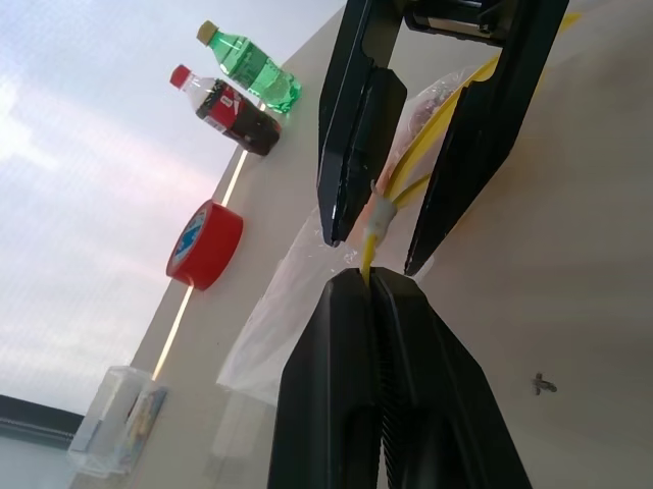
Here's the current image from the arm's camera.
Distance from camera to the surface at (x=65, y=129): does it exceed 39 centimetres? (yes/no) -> yes
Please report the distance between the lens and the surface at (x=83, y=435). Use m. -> Depth: 0.45 metres.
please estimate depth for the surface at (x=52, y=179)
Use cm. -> 75 centimetres or so.
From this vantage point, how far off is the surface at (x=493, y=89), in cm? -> About 10 centimetres from the camera.
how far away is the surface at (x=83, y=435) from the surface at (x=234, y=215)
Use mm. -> I'd say 311 millimetres.
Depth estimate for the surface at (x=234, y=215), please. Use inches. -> Roughly 21 inches.
